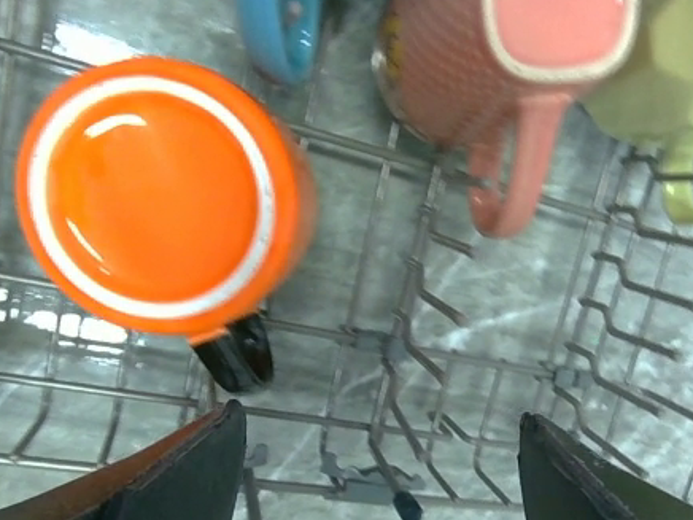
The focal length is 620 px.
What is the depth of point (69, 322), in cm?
29.7
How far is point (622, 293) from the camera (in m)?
0.393
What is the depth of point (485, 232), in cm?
26.1
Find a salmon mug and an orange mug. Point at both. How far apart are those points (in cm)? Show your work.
Salmon mug: pixel (512, 45), depth ≈ 18.0 cm
Orange mug: pixel (162, 194), depth ≈ 17.9 cm
Gap across the image ≈ 11.0 cm
Depth gap = 18.0 - 17.9 = 0.1 cm
Distance = √(gap across the image² + depth gap²) = √(11.0² + 0.1²) = 11.0 cm
